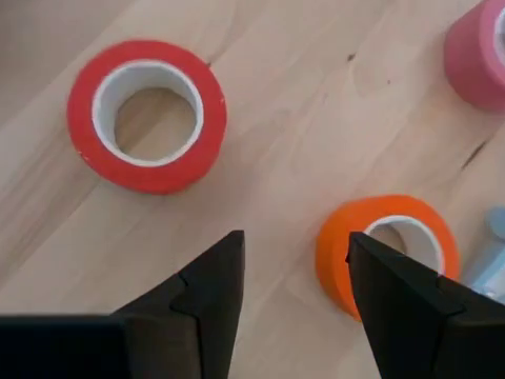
### Which way should I slide the picture under the crop box to centre the red tape roll at column 146, row 117, left or right?
right

### If I nudge the pale blue stapler remover at column 502, row 275 away from the red tape roll at column 146, row 117, which way does it travel in the photo, left or right?
right

### After releasing the orange roll at column 337, row 244, which way in the camera image should the wrist move to get to the pale blue stapler remover at column 502, row 275, right or left?
right

